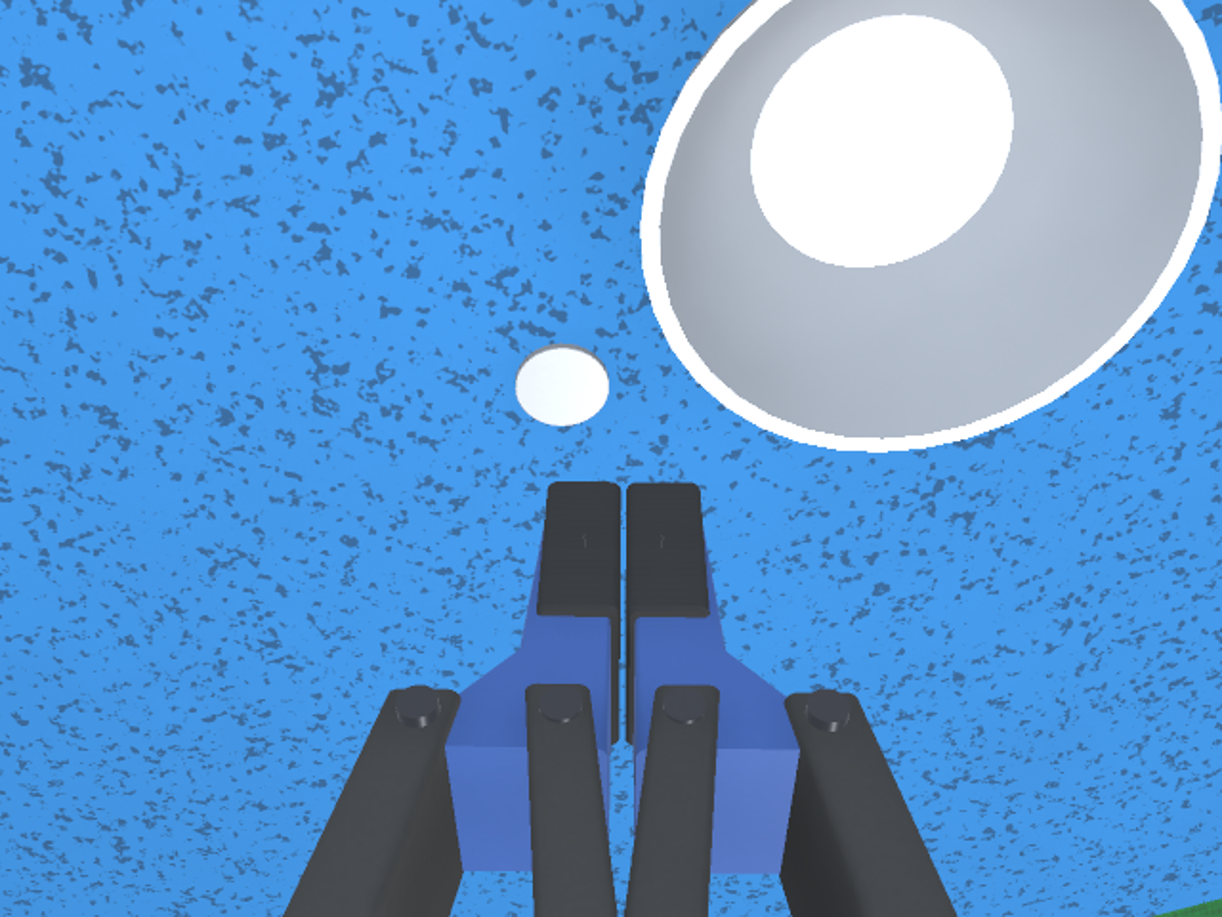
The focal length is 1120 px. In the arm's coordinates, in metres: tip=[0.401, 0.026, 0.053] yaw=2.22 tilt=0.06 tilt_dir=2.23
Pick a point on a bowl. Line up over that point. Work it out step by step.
Bowl: pixel (925, 207)
Spot straight below the gripper: (599, 275)
Offset right in the image ~ 0.061 m
Offset up in the image ~ 0.015 m
Image right, in the arm's axes = (cos(yaw), sin(yaw)) = (cos(2.22), sin(2.22)) = (-0.605, 0.797)
Image up, in the arm's axes = (-sin(yaw), cos(yaw)) = (-0.797, -0.605)
Move = offset right * image right + offset up * image up = 0.061 * (-0.605, 0.797) + 0.015 * (-0.797, -0.605) = (-0.049, 0.040) m
New position = tip + move = (0.401, 0.026) + (-0.049, 0.040) = (0.352, 0.066) m
Length of the move = sqrt((-0.049)**2 + 0.040**2) = 0.063 m
Lined up to begin with (within 0.02 m)? 0.063 >= 0.02, so no
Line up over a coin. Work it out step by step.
Coin: pixel (562, 384)
Spot straight below the gripper: (599, 275)
Offset right in the image ~ -0.008 m
Offset up in the image ~ -0.024 m
Image right, in the arm's axes = (cos(yaw), sin(yaw)) = (cos(2.22), sin(2.22)) = (-0.605, 0.797)
Image up, in the arm's axes = (-sin(yaw), cos(yaw)) = (-0.797, -0.605)
Move = offset right * image right + offset up * image up = -0.008 * (-0.605, 0.797) + (-0.024) * (-0.797, -0.605) = (0.024, 0.008) m
New position = tip + move = (0.401, 0.026) + (0.024, 0.008) = (0.425, 0.034) m
Length of the move = sqrt(0.024**2 + 0.008**2) = 0.025 m
Lined up to begin with (within 0.02 m)? 0.025 >= 0.02, so no
